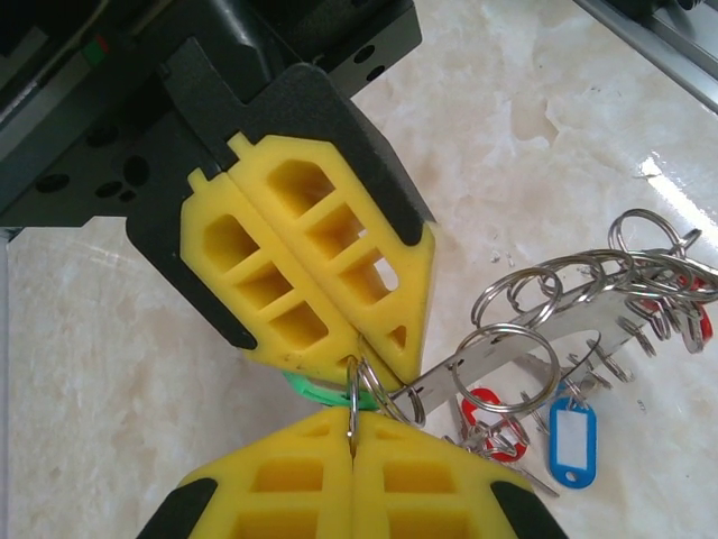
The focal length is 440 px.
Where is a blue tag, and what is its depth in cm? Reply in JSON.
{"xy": [572, 426], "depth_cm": 23.8}
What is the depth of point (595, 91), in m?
0.285
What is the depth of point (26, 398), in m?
0.508
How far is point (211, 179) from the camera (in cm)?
8.4
